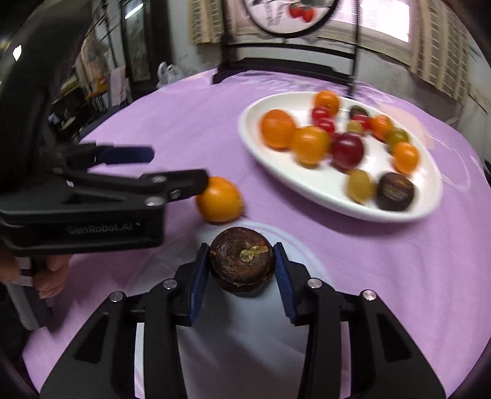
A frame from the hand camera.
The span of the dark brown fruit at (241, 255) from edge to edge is 3.6 centimetres.
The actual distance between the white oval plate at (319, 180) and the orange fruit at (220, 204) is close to 9.2 centimetres.
